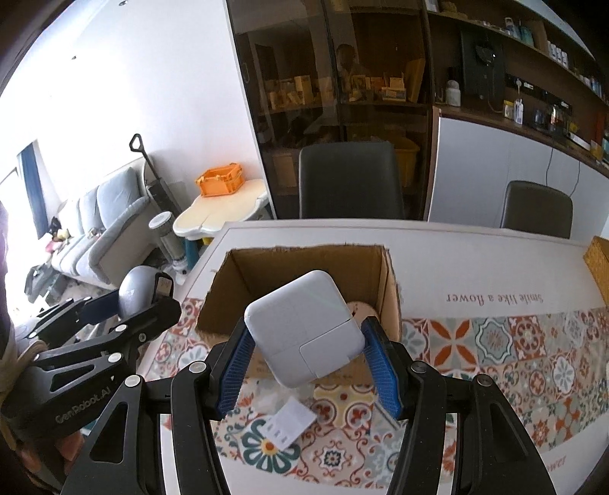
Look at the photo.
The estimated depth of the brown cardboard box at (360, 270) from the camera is 33.9 centimeters.
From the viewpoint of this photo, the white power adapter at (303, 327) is 9.1 centimeters away.
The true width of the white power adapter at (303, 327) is 4.0 centimeters.
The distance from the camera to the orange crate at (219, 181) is 137.2 centimeters.
